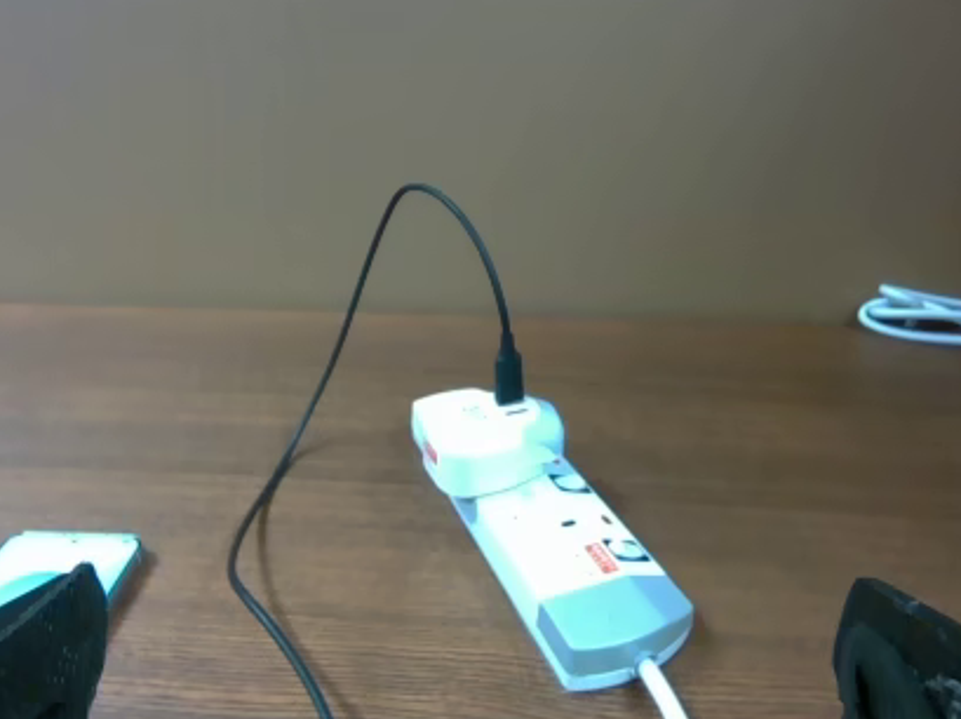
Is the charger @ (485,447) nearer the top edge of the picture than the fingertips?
Yes.
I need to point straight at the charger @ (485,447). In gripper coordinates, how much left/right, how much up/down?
Move the gripper 0.5 cm to the right and 13.4 cm down.
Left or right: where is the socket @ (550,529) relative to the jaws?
Confirmed: right.
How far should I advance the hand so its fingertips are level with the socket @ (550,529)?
Around 21.7 cm to go.
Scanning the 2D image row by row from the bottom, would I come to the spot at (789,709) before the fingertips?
Yes.
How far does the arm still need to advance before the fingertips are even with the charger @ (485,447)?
I'd say 24.5 cm.
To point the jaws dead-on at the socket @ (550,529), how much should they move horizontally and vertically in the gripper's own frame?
To line the gripper up with the socket @ (550,529) in its own frame, it should move 3.6 cm to the right and 16.2 cm down.
